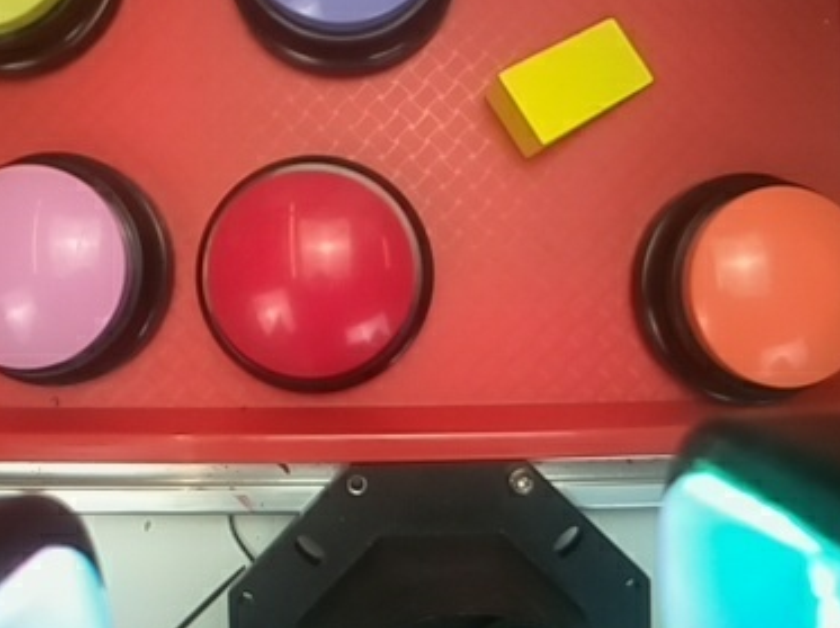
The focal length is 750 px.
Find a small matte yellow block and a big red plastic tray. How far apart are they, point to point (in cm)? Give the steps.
Small matte yellow block: pixel (570, 82), depth ~ 27.1 cm
Big red plastic tray: pixel (377, 397), depth ~ 28.2 cm
Gap across the image ~ 13.7 cm
Depth gap = 28.2 - 27.1 = 1.1 cm
Total distance = sqrt(gap across the image**2 + depth gap**2) = sqrt(13.7**2 + 1.1**2) = 13.7 cm
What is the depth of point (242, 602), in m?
0.259
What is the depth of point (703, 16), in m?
0.294
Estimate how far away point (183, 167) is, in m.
0.285
